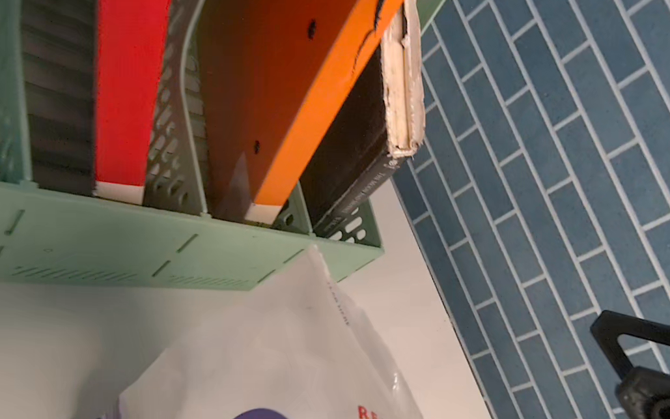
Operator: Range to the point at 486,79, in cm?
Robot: 58.3 cm from the camera.
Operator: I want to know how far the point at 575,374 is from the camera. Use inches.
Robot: It's roughly 20.3 in from the lens.
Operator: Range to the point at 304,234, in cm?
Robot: Roughly 31.3 cm.
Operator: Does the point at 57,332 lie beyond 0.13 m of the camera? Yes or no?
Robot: Yes
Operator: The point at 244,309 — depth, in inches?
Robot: Its depth is about 6.3 in.
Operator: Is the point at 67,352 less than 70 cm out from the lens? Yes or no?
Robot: Yes
